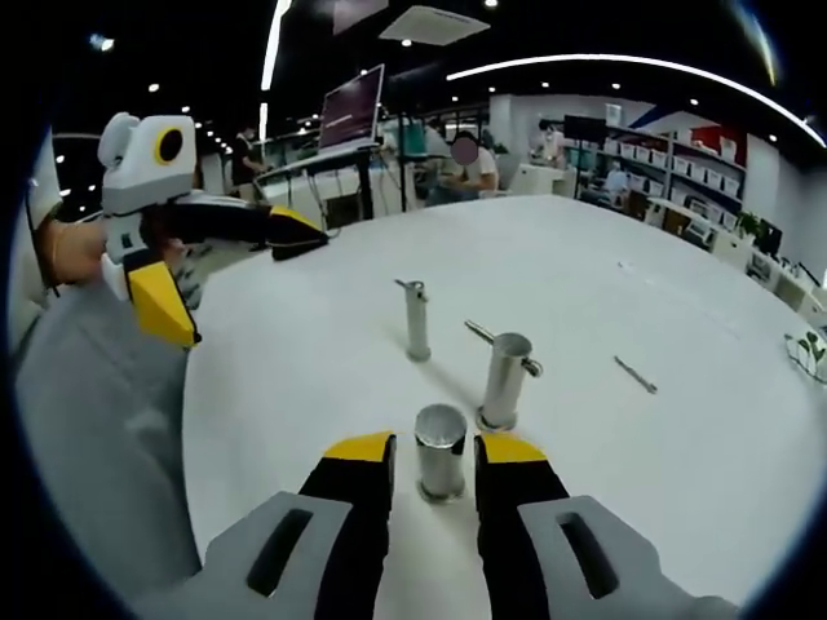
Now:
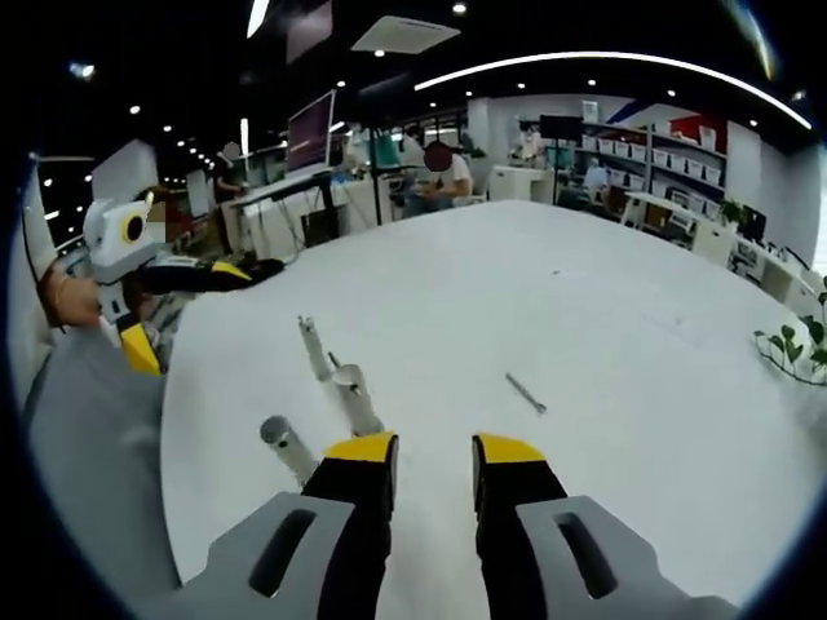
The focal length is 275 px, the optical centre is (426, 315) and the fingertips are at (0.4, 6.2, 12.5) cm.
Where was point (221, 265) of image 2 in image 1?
[281, 209]
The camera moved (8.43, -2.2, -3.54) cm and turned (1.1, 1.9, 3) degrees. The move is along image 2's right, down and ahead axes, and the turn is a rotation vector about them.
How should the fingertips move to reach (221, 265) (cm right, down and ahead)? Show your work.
Same point in image 1: (281, 209)
Lens distortion: too large to triangulate
Depth by eye ≈ 22.2 cm
Right of the camera ≈ -21.1 cm
Down from the camera ≈ -5.2 cm
Offset = (right, down, depth) - fingertips = (-21.1, -5.2, 22.2) - (0.4, 6.2, 12.5) = (-21.5, -11.4, 9.7) cm
Between the fingers? no
